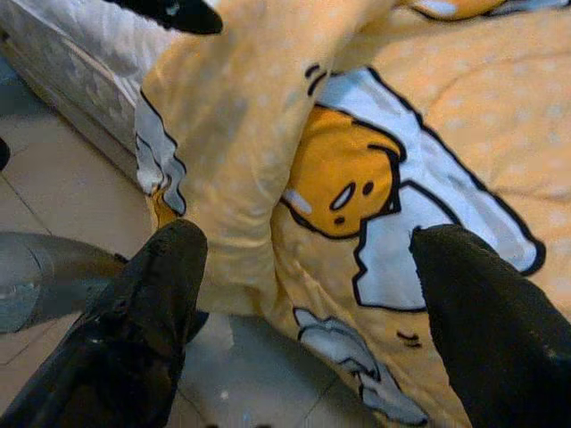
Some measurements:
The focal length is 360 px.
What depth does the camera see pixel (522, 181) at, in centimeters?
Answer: In this image, the depth of pixel (522, 181) is roughly 27.3 cm.
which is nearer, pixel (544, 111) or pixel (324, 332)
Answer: Of pixel (544, 111) and pixel (324, 332), the camera is closer to pixel (544, 111).
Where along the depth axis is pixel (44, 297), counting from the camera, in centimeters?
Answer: Measured from the camera, pixel (44, 297) is 36.1 cm away.
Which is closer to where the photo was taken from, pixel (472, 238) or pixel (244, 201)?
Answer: Of the two, pixel (472, 238) and pixel (244, 201), the one nearest the camera is pixel (472, 238).
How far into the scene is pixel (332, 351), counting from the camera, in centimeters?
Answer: In this image, the depth of pixel (332, 351) is roughly 43.3 cm.
